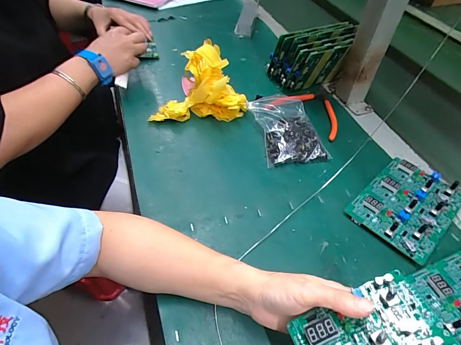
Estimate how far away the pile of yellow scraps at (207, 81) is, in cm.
50.9
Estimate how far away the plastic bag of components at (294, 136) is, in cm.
49.7
